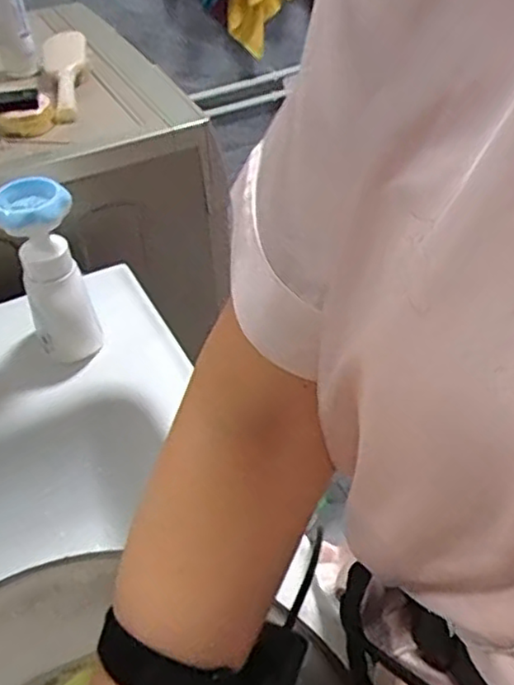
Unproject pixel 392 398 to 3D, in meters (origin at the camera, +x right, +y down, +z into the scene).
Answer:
(0.044, 0.018, 0.217)

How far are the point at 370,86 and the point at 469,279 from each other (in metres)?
0.074

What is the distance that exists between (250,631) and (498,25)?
0.890 ft

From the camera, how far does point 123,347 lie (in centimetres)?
71.4

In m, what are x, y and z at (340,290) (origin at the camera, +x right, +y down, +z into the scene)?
(0.032, -0.020, 0.249)

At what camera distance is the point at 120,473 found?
697 mm

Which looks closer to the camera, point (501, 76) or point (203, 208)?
point (501, 76)

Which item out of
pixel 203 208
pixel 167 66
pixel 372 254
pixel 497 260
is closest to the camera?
pixel 497 260

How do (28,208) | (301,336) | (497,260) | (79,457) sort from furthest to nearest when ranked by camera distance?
(79,457), (28,208), (301,336), (497,260)

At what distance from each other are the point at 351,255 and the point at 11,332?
0.617 meters

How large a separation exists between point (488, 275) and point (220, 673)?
22.5 cm

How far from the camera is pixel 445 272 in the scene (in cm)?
19.1

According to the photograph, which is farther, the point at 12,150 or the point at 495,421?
the point at 12,150

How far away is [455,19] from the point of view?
187mm

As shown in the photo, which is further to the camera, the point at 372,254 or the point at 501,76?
the point at 372,254

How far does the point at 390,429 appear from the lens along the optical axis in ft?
0.731

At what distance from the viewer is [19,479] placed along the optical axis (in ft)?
2.144

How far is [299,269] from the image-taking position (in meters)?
0.257

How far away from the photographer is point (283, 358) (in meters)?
0.281

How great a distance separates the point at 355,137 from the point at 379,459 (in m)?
0.112

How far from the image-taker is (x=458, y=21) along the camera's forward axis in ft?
0.613

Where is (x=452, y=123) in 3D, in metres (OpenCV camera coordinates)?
(0.059, -0.066, 0.197)
